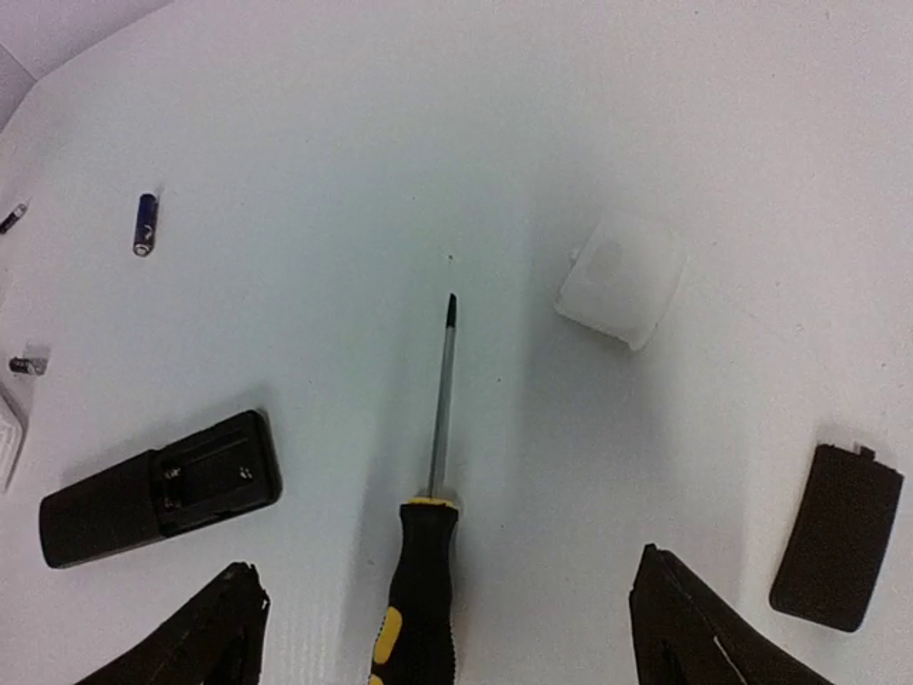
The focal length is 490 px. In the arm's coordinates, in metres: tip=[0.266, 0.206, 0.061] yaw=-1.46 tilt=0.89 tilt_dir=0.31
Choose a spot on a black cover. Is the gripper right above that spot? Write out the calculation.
Black cover: at (838, 541)
Spot straight below the gripper: (487, 574)
Gap right in the picture ≈ 0.118 m
Gap up in the picture ≈ -0.005 m, after correcting for the viewing angle (in raw pixels, the point is above the landing spot)
Picture right, in the arm's axes = (cos(yaw), sin(yaw)) = (cos(-1.46), sin(-1.46)) = (0.111, -0.994)
Picture up, in the arm's axes = (-sin(yaw), cos(yaw)) = (0.994, 0.111)
Move = gap right * picture right + gap up * picture up = 0.118 * (0.111, -0.994) + (-0.005) * (0.994, 0.111) = (0.008, -0.118) m
New position = tip + move = (0.266, 0.206) + (0.008, -0.118) = (0.274, 0.088) m
Length of the move = sqrt(0.008^2 + (-0.118)^2) = 0.118 m
Lined up (within 0.02 m)? 0.118 >= 0.02, so no
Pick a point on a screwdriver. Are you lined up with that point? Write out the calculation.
Screwdriver: at (414, 648)
Spot straight below the gripper: (487, 574)
Gap right in the picture ≈ -0.018 m
Gap up in the picture ≈ -0.021 m
Picture right, in the arm's axes = (cos(yaw), sin(yaw)) = (cos(-1.46), sin(-1.46)) = (0.111, -0.994)
Picture up, in the arm's axes = (-sin(yaw), cos(yaw)) = (0.994, 0.111)
Move = gap right * picture right + gap up * picture up = -0.018 * (0.111, -0.994) + (-0.021) * (0.994, 0.111) = (-0.023, 0.016) m
New position = tip + move = (0.266, 0.206) + (-0.023, 0.016) = (0.243, 0.222) m
Length of the move = sqrt((-0.023)^2 + 0.016^2) = 0.028 m
Lined up (within 0.02 m)? 0.028 >= 0.02, so no
